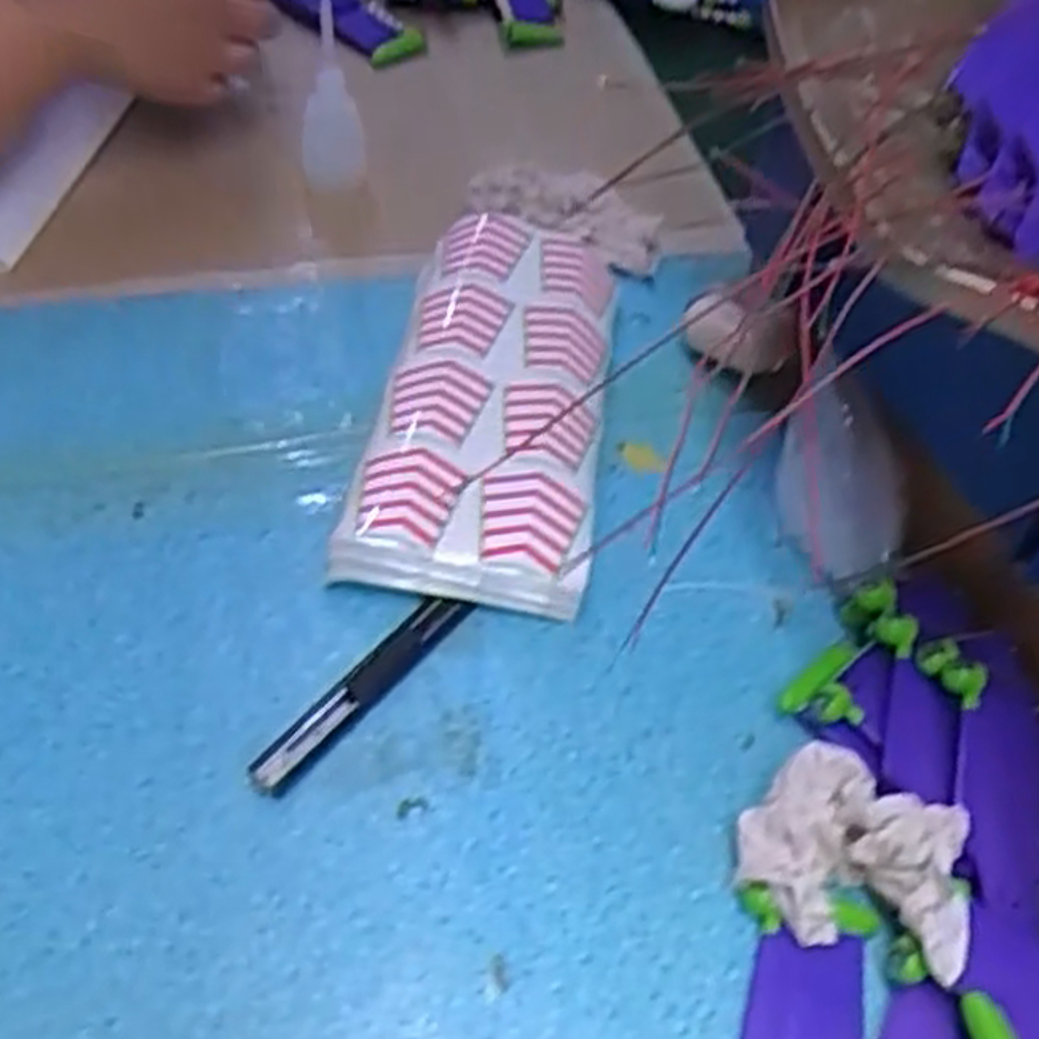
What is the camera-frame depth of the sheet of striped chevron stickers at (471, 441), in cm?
52.4
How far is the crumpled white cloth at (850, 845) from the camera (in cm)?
38.2
